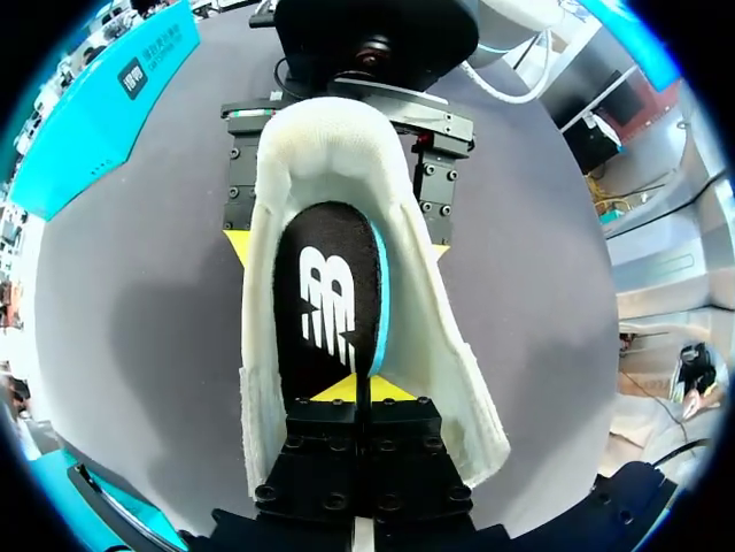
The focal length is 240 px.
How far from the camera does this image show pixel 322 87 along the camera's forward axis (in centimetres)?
8.8

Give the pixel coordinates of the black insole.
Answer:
(327, 312)

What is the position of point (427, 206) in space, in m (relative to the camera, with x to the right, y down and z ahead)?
(0.033, -0.040, 0.121)

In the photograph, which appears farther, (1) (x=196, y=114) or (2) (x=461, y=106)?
(2) (x=461, y=106)

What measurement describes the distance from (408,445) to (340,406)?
2.9 centimetres

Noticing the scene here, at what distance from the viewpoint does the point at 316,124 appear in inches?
2.26

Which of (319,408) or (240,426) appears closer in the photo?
(319,408)

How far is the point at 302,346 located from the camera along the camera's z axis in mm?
106

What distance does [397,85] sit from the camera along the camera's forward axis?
0.089 metres

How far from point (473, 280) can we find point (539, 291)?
81mm

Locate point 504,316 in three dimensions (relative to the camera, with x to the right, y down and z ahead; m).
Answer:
(0.118, 0.029, 0.180)

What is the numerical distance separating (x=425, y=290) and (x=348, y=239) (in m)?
0.039

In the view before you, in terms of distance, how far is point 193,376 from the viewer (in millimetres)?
140

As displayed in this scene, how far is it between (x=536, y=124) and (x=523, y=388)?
0.365 m

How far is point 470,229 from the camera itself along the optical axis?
0.618ft

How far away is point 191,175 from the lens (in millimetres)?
164

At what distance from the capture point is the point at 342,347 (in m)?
0.104

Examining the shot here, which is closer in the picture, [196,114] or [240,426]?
[240,426]
